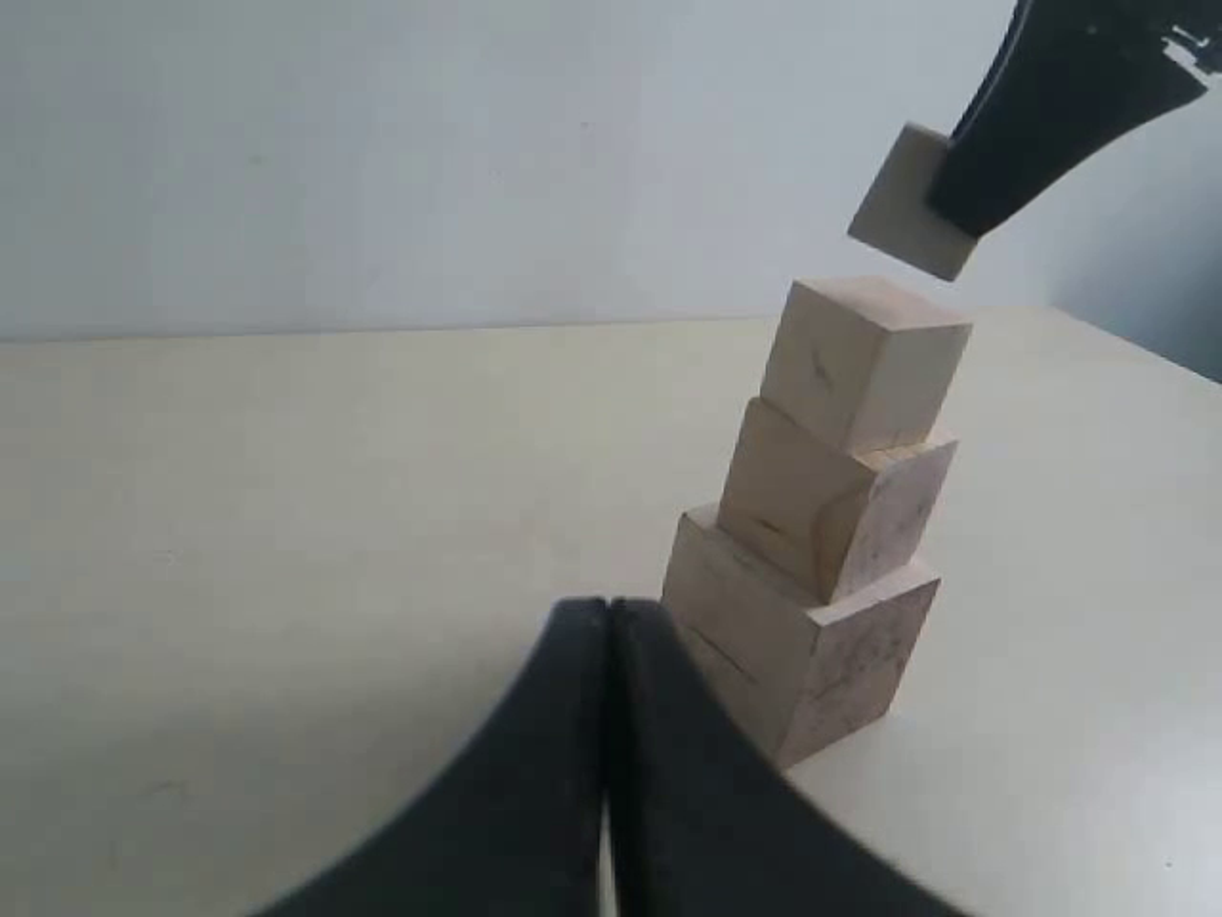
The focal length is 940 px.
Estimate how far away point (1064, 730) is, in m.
0.433
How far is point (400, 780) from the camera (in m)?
0.353
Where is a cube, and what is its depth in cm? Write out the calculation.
Position in the image: (863, 362)
Edge pixels: (778, 332), (944, 396)
Span in the image = √((944 − 778)² + (396 − 332)²) = 178 px
Physical span ≈ 6.6 cm
Distance = focal length × physical span ÷ span in the image = 940 × 6.6 ÷ 178 = 34.9 cm
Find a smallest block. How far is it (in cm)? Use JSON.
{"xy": [892, 220], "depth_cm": 31.7}
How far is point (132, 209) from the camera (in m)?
0.619
